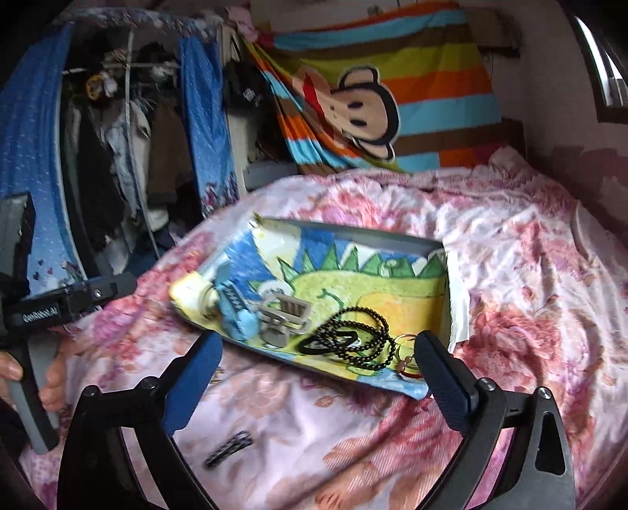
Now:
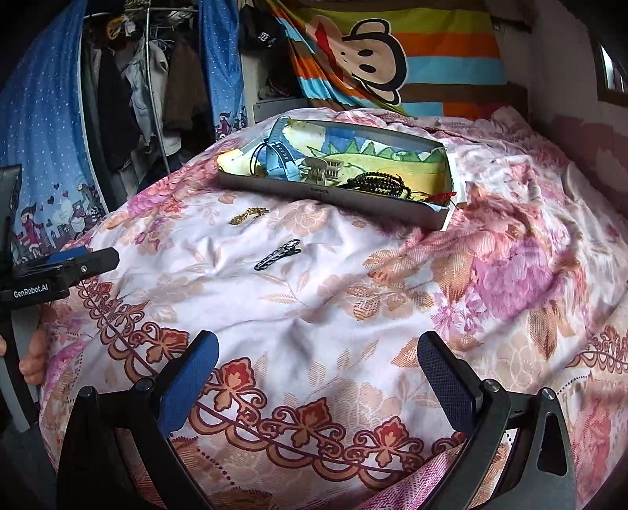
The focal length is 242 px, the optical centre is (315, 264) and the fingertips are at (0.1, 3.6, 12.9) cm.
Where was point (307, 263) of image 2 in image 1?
[256, 467]
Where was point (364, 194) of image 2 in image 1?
[330, 369]
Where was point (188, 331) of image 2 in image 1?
out of view
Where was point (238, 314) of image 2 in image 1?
out of view
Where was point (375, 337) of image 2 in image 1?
out of view
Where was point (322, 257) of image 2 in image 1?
[273, 456]
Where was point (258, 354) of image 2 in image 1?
out of view
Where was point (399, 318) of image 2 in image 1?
out of view
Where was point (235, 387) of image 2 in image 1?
out of view
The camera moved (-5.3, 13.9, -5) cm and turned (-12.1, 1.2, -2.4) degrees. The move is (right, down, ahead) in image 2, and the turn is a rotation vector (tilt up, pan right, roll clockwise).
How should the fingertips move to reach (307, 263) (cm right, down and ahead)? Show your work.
Match in image 1: (256, 467)
Lens distortion: too large to triangulate
Depth ≈ 23.1 cm
Right of the camera = (x − centre x) × depth ÷ focal length = (307 − 315) × 23.1 ÷ 242 = -0.8 cm
Down from the camera = (y − centre y) × depth ÷ focal length = (263 − 264) × 23.1 ÷ 242 = -0.1 cm
Offset = (right, down, depth) − fingertips = (-0.8, -0.1, 23.1) − (0.1, 3.6, 12.9) = (-0.9, -3.7, 10.2) cm
Would closing now pinch that exact spot? no
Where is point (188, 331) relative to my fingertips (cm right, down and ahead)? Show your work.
Match in image 1: out of view, so can't triangulate
Depth ≈ 13.4 cm
Right of the camera ≈ -8.0 cm
Down from the camera ≈ 4.2 cm
Offset = (right, down, depth) − fingertips = (-8.0, 4.2, 13.4) − (0.1, 3.6, 12.9) = (-8.1, 0.6, 0.5) cm
Would closing now pinch that exact spot? no
